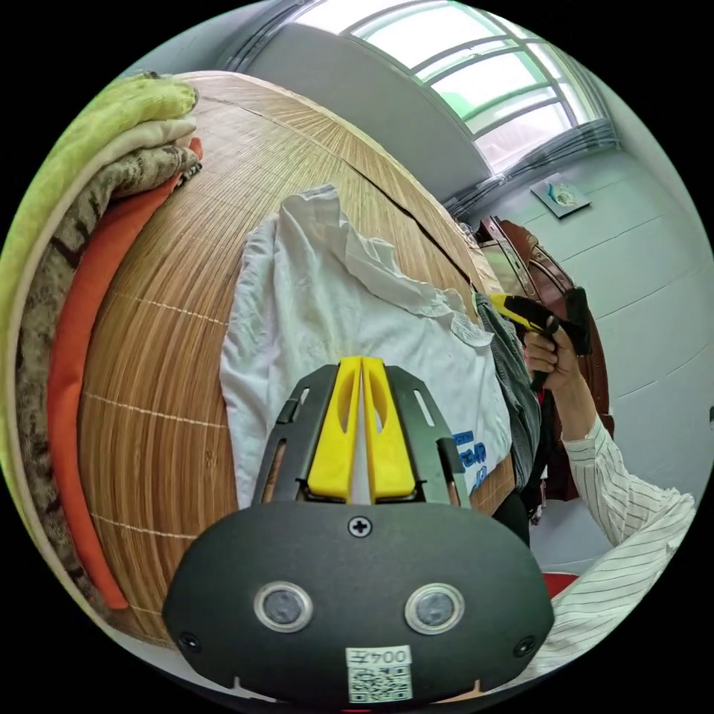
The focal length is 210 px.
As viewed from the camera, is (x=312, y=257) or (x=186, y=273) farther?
(x=312, y=257)

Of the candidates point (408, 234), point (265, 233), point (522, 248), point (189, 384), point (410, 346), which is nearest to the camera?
point (189, 384)

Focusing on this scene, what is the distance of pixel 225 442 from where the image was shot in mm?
168

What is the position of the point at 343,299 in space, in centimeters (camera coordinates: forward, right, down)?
(31.1, -2.2, -9.7)

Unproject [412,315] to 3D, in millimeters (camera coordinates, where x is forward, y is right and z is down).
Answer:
(451, 119, -106)

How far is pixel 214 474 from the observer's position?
0.494 feet

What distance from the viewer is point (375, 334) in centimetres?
33.2

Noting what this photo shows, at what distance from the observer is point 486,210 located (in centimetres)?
245.4

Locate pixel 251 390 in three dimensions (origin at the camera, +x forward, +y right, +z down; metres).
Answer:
(0.186, -0.103, 0.026)

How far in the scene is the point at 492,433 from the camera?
1.986 feet

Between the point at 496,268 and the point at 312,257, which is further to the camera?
the point at 496,268

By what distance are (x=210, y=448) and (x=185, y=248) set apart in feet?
0.768

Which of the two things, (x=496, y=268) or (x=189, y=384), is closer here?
(x=189, y=384)

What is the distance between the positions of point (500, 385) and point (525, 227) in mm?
2784

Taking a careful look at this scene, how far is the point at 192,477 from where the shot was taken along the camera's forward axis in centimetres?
13.6

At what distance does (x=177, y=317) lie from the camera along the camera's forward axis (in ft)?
0.543

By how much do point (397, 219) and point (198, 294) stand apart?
73.5 centimetres

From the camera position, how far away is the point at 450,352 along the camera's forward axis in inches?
20.80

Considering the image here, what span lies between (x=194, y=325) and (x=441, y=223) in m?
1.671

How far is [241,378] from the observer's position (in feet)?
0.612

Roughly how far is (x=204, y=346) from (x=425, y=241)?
903 millimetres

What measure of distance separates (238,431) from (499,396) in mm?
857

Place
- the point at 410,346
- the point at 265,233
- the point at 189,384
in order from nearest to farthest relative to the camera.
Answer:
1. the point at 189,384
2. the point at 265,233
3. the point at 410,346
